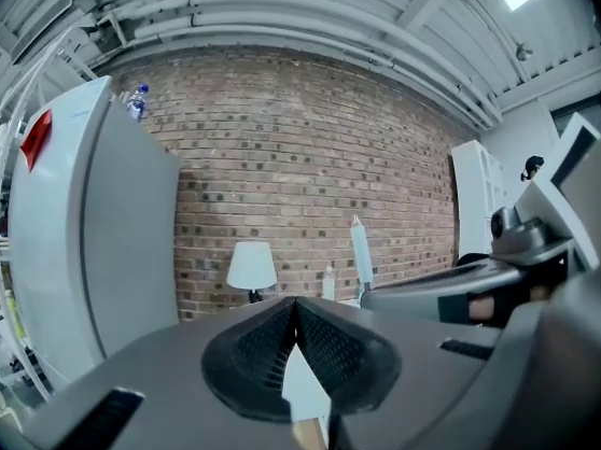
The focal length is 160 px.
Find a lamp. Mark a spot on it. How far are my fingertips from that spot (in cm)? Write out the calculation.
Where the fingertips would meet: pixel (302, 290), depth ~ 11.0 cm
Lamp: pixel (252, 270), depth ~ 60.5 cm
Forward = object depth - fingertip depth = 60.5 - 11.0 = 49.5 cm
Right of the fingertips ~ -15.7 cm
Down from the fingertips ~ 16.0 cm
Total distance = sqrt(forward**2 + right**2 + down**2) = sqrt(49.5**2 + (-15.7)**2 + 16.0**2) = 54.3 cm
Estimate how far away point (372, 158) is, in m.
0.963
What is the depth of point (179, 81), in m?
0.773
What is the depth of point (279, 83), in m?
0.887
